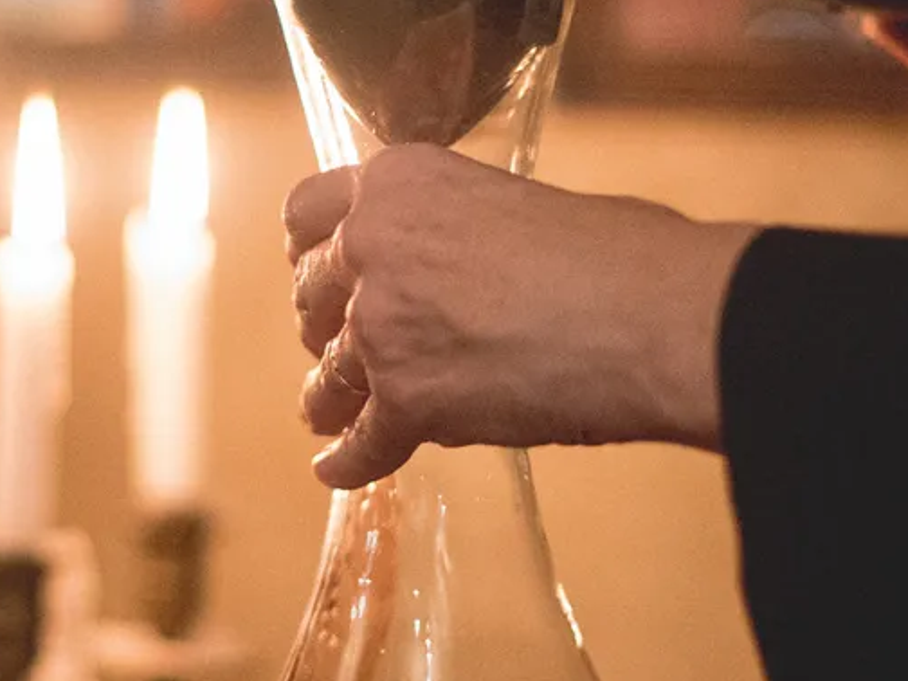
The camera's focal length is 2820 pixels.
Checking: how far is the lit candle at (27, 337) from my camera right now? About 1159 mm
